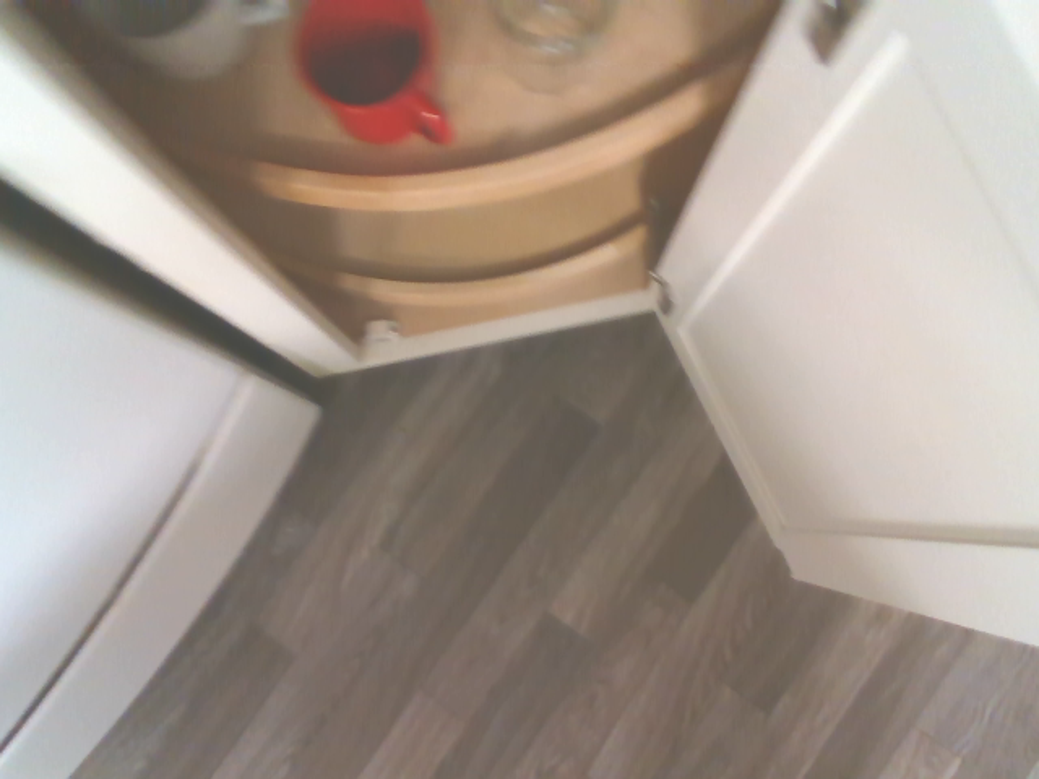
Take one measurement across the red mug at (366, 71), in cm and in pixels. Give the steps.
Physical size ≈ 8.5 cm
Edge pixels: (301, 71), (432, 71)
Apparent size = 432 − 301 = 131 px
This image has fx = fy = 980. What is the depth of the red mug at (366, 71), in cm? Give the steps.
Distance = focal length × physical size ÷ apparent size = 980 × 8.5 ÷ 131 = 63.6 cm
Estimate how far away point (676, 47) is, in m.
0.701
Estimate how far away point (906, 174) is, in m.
0.426
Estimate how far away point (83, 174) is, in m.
0.460
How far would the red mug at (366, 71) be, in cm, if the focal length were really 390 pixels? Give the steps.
Distance = focal length × physical size ÷ apparent size = 390 × 8.5 ÷ 131 = 25.3 cm
